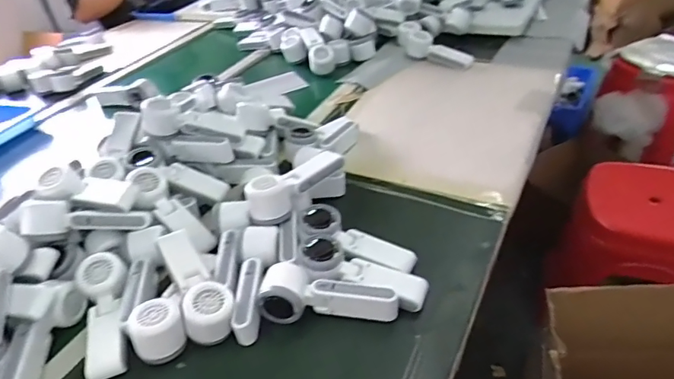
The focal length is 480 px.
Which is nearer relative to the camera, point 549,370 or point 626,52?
point 549,370

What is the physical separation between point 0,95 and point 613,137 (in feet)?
6.17

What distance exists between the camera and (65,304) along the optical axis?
0.61 meters

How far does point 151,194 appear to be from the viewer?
2.347ft

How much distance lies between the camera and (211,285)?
0.57 metres

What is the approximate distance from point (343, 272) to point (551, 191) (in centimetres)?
118.3

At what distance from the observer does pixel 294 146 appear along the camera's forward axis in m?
0.84

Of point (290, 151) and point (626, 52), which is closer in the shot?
point (290, 151)

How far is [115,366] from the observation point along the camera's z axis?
551 mm

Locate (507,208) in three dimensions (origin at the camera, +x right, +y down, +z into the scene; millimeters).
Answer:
(260, 30, 729)

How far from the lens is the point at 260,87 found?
1.11m

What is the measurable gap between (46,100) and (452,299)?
125.3cm

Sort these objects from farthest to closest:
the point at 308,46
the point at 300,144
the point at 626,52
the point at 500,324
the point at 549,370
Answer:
1. the point at 626,52
2. the point at 500,324
3. the point at 308,46
4. the point at 300,144
5. the point at 549,370

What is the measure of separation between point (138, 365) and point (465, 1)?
3.767ft

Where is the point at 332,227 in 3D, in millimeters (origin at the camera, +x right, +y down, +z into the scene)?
(-6, 52, 661)

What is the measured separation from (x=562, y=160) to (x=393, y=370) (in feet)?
4.13

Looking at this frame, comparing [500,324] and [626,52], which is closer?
[500,324]

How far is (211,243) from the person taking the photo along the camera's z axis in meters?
0.69

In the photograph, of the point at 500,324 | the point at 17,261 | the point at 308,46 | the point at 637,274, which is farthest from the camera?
the point at 500,324

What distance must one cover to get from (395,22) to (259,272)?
0.87 meters

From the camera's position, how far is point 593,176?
1134 mm

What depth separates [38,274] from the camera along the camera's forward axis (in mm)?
620

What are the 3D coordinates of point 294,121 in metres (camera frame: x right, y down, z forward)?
(-0.081, -0.129, 0.900)
